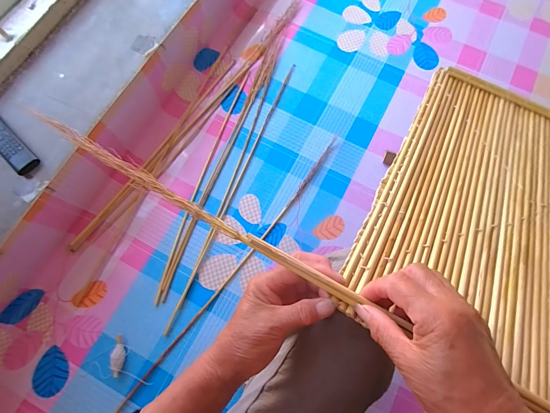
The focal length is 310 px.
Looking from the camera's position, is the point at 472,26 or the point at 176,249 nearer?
the point at 176,249

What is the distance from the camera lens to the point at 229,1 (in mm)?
807

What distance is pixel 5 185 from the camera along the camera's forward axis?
0.563 meters

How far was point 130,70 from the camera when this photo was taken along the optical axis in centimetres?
63.8

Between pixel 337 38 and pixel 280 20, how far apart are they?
6.46 inches

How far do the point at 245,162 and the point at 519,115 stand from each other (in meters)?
0.529

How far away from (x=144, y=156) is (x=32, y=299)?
1.297 ft

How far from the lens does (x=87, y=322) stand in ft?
2.145

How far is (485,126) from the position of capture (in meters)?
0.448

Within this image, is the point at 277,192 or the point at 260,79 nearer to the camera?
the point at 277,192

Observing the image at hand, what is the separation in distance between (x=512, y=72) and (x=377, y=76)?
14.34 inches

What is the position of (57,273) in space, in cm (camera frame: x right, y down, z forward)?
(-47.2, 14.5, 66.7)

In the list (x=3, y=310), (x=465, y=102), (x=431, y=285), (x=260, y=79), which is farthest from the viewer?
(x=260, y=79)

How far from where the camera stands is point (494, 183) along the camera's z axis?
0.390 metres

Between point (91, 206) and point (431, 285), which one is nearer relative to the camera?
point (431, 285)

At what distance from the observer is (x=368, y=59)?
83.0cm

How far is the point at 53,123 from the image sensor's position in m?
0.299

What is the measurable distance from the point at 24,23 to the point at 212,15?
39.5cm

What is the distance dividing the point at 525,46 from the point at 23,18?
3.978 feet

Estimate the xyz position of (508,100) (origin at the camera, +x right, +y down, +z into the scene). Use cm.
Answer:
(37.2, -16.9, 49.0)

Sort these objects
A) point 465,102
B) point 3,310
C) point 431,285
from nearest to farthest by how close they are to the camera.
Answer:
point 431,285 → point 465,102 → point 3,310

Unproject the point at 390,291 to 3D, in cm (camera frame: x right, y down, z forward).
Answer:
(8.6, 6.3, 22.9)

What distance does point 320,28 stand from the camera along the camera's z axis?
0.855 meters
